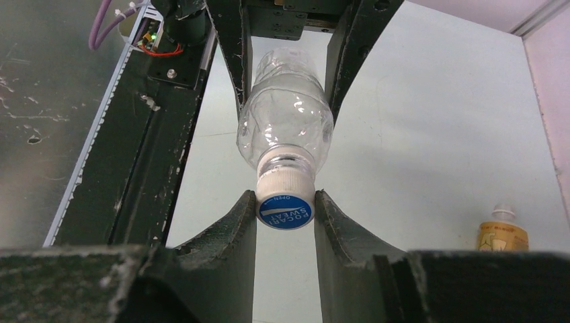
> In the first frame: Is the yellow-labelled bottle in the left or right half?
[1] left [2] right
[2]
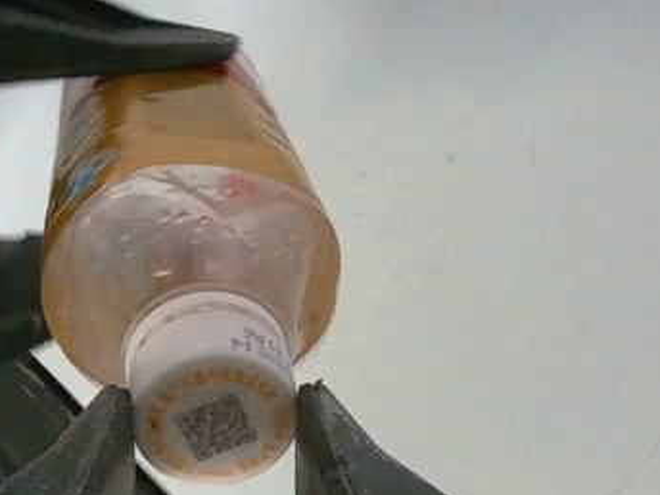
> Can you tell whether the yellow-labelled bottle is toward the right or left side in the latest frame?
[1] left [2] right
[1]
